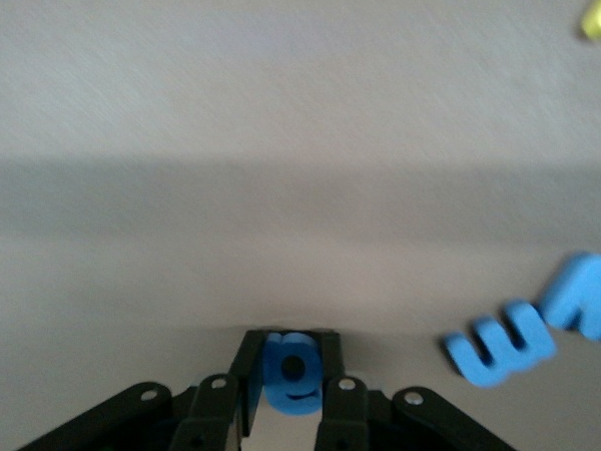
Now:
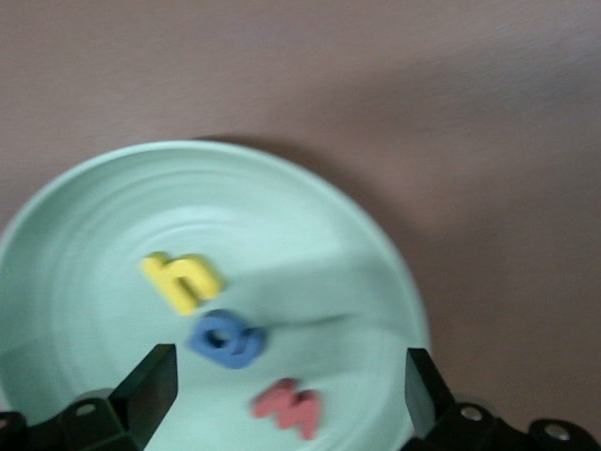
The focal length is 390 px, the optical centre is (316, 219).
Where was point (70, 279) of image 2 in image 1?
out of view
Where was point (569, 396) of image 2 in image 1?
out of view
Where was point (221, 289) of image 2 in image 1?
out of view
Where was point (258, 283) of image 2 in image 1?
out of view
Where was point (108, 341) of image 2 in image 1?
out of view
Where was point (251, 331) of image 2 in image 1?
out of view
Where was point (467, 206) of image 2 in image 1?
out of view
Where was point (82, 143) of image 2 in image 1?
out of view
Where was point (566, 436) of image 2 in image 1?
on the gripper
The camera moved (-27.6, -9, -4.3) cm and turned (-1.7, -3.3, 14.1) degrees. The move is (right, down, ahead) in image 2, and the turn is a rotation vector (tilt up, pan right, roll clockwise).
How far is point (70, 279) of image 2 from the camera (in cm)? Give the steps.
Match in image 1: out of view, so can't triangulate
Depth by eye ≈ 18.6 cm
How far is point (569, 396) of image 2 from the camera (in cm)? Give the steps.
Match in image 1: out of view, so can't triangulate
Depth by eye ≈ 20.0 cm
